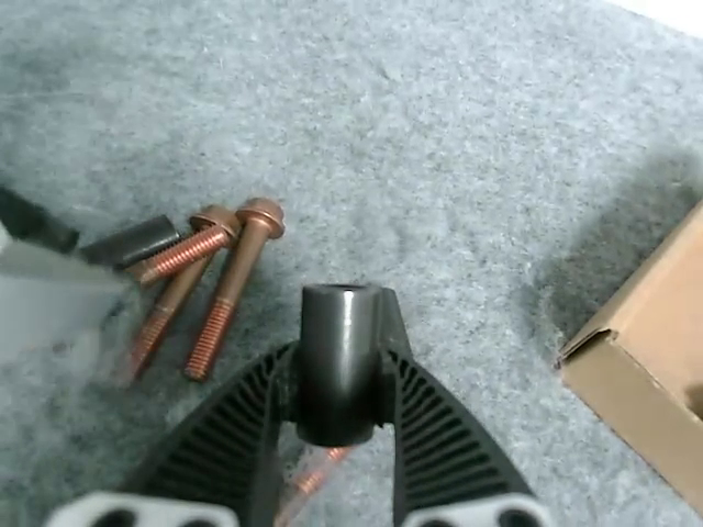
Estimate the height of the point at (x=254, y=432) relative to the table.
Approx. 0.073 m

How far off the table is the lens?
Approx. 0.172 m

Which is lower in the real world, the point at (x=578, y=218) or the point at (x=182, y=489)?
The point at (x=578, y=218)

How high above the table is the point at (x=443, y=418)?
Approx. 0.076 m

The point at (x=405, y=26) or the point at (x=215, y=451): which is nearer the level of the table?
The point at (x=405, y=26)

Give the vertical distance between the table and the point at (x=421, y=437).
Approx. 0.078 m

